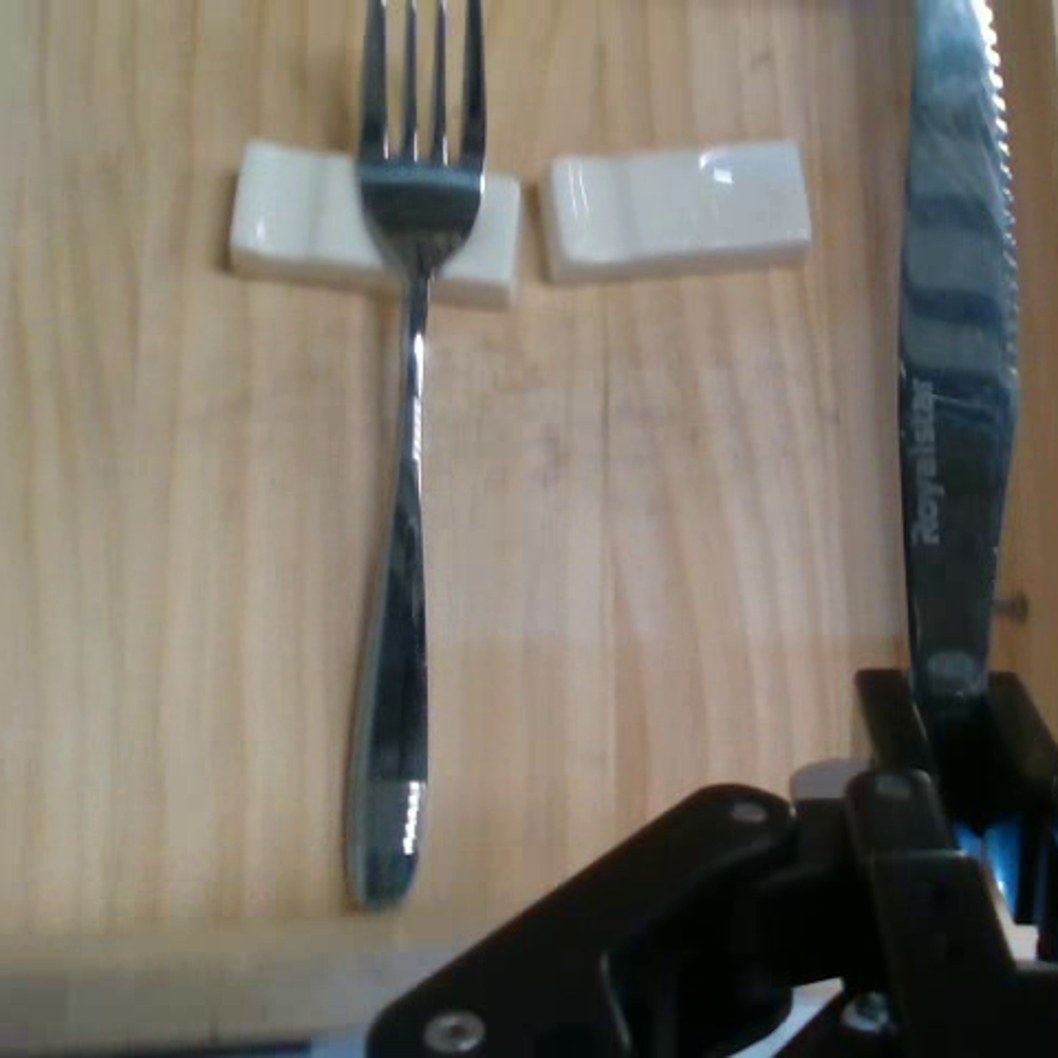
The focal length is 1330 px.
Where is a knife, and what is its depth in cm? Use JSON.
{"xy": [957, 397], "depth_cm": 16.7}
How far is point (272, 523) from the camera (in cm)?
35.0
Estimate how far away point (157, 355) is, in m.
0.354
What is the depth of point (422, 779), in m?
0.340
